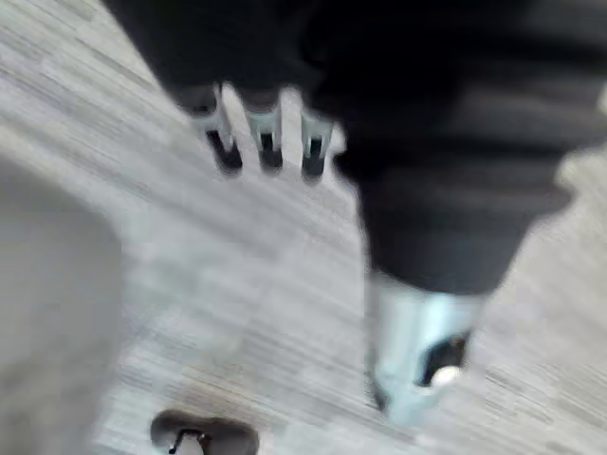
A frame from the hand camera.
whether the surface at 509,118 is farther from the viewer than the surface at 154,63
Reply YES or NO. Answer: NO
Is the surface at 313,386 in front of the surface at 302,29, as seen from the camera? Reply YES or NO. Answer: NO
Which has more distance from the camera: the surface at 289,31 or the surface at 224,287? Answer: surface at 224,287
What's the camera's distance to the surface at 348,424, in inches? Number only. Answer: 23.3
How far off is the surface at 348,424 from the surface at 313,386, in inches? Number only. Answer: 4.7
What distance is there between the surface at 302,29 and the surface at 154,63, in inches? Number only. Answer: 1.7
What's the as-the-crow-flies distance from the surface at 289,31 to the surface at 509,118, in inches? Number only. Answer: 1.7
